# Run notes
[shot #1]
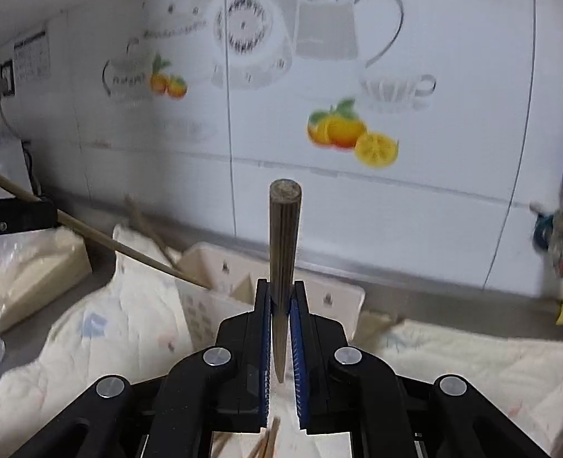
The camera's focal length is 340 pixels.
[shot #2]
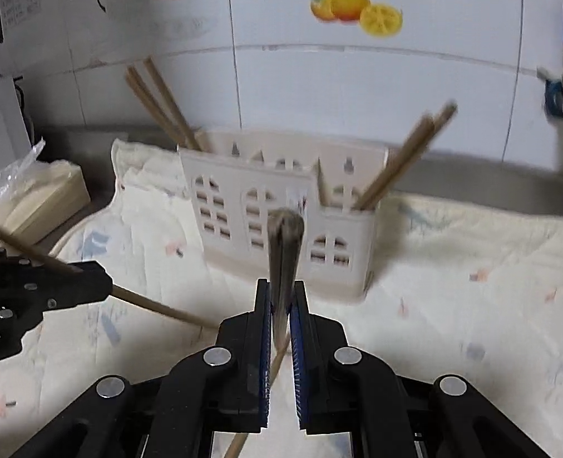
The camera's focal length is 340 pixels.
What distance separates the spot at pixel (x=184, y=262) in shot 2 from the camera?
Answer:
Its depth is about 40.0 centimeters.
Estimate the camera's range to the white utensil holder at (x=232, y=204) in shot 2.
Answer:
32.3 centimeters or so.
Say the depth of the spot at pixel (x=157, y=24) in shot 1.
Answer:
36.9 centimeters or so.
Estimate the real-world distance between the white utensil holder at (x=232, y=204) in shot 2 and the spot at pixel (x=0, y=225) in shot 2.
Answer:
roughly 39.4 centimeters
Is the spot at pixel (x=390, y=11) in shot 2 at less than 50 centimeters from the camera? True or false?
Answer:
True.
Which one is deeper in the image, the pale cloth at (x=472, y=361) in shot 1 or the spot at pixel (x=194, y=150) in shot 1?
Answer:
It's the spot at pixel (x=194, y=150) in shot 1.
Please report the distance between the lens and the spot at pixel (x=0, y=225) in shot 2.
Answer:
The spot at pixel (x=0, y=225) in shot 2 sits about 39.8 centimeters away.
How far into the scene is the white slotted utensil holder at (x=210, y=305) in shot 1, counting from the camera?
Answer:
Estimated at 33.2 centimeters.
